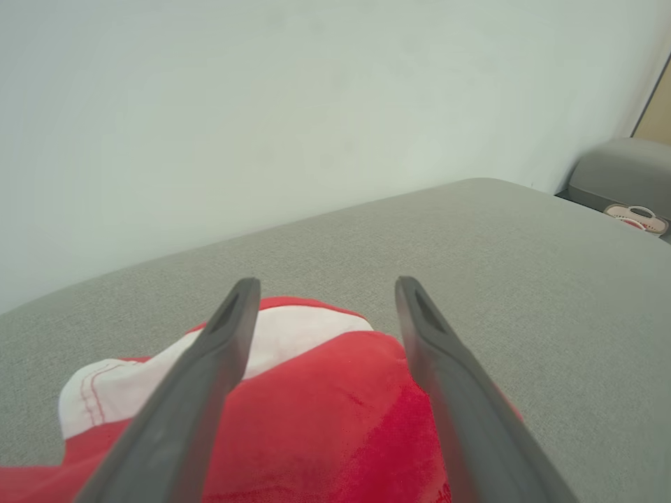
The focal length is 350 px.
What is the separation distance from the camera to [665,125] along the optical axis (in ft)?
5.450

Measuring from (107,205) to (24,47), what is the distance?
0.169 meters

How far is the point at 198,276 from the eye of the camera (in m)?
0.350

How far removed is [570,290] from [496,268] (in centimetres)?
9.3

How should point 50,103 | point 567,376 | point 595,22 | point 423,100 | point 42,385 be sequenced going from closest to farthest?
point 42,385
point 567,376
point 50,103
point 423,100
point 595,22

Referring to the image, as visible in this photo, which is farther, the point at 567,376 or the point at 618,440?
the point at 567,376

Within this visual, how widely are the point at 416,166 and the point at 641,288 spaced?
18.08 inches

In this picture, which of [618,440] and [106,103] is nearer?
[618,440]

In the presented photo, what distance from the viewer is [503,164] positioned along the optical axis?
3.254 ft

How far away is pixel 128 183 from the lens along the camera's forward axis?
43.0 cm

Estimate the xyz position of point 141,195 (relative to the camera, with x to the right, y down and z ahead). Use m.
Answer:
(-0.247, -0.071, 0.446)

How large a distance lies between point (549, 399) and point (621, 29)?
1.329 meters

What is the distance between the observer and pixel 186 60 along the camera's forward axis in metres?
0.410

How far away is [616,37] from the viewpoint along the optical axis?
1.063 meters

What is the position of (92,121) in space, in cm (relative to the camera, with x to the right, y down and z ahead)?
(-26.2, -14.1, 38.0)

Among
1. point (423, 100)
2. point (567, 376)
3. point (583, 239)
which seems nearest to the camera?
point (567, 376)

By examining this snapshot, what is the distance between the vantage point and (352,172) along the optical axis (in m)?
0.658

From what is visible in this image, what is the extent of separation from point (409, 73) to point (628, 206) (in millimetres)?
1316

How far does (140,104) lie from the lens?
40.2 cm

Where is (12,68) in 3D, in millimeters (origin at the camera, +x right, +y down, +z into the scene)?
(-299, -170, 320)

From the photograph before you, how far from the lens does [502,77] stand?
0.807m

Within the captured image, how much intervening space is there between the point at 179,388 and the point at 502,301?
38.4 centimetres
